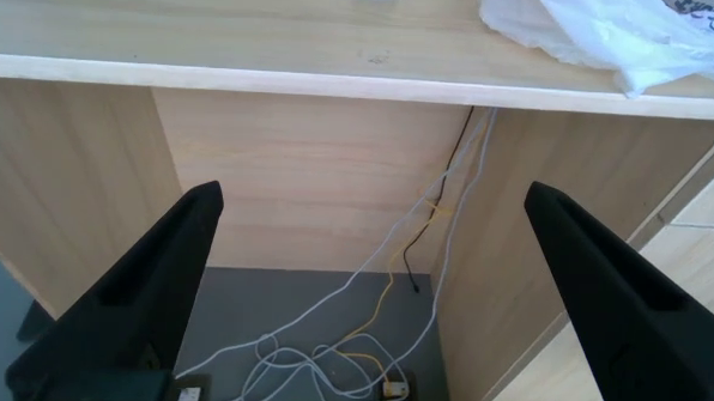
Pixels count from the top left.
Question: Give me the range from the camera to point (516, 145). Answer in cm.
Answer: 80.2 centimetres

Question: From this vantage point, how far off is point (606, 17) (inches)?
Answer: 12.2 inches

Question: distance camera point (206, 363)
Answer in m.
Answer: 1.114 metres

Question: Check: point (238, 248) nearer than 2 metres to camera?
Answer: Yes

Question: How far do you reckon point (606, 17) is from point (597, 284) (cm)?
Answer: 29.9 centimetres

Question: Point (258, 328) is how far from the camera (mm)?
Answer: 1191 millimetres

